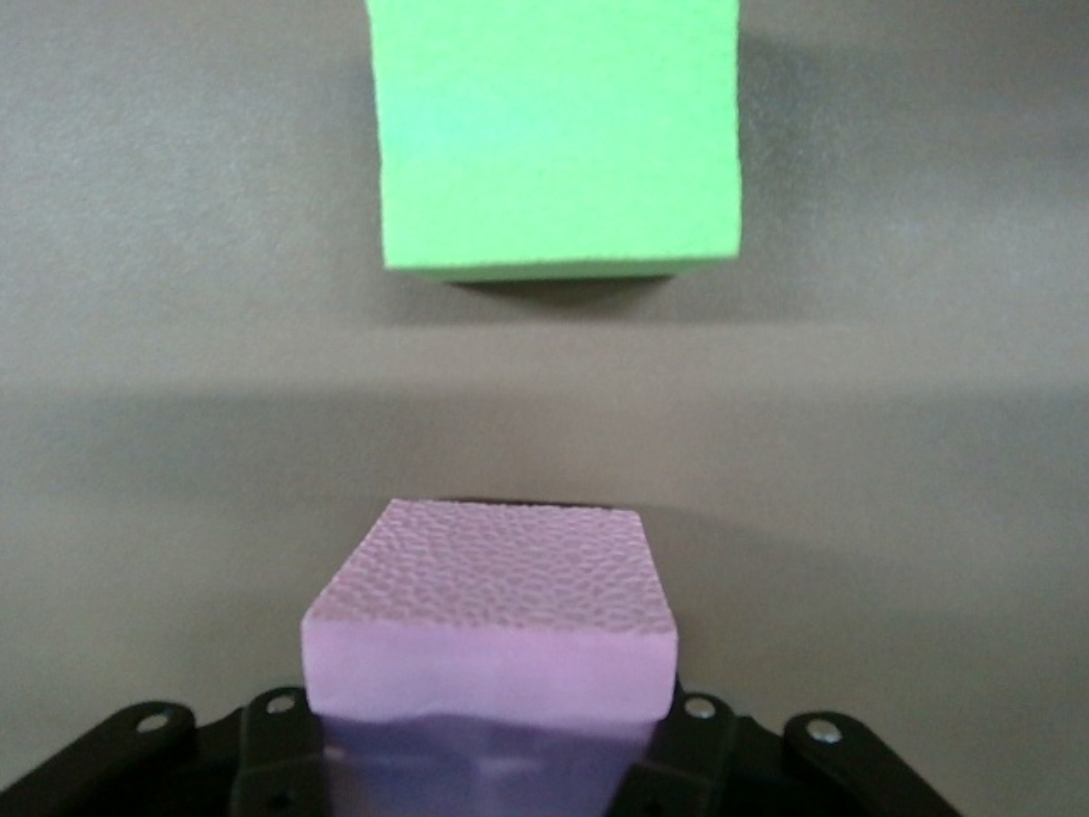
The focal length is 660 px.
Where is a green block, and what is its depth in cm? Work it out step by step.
Pixel: (560, 137)
Endpoints: (378, 141), (739, 141)
Span in pixels = 739 - 378 = 361 px
Real span ≈ 5.7 cm
Distance from the camera = focal length * real span / span in pixels = 660 * 5.7 / 361 = 10.4 cm
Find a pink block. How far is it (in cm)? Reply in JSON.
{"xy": [494, 622], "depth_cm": 10.4}
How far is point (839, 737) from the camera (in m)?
0.10
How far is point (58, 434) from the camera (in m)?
0.18
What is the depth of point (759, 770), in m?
0.10
